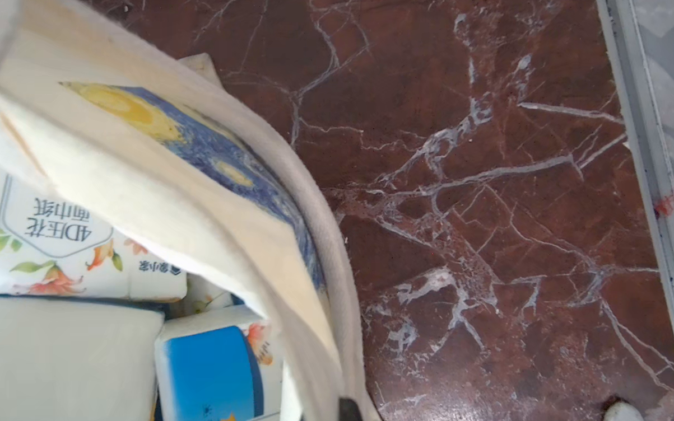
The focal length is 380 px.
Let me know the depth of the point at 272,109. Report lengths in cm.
34.3cm

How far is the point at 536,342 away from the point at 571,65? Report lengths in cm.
22.3cm

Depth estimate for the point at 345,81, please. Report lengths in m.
0.336m

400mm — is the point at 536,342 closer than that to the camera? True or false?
true

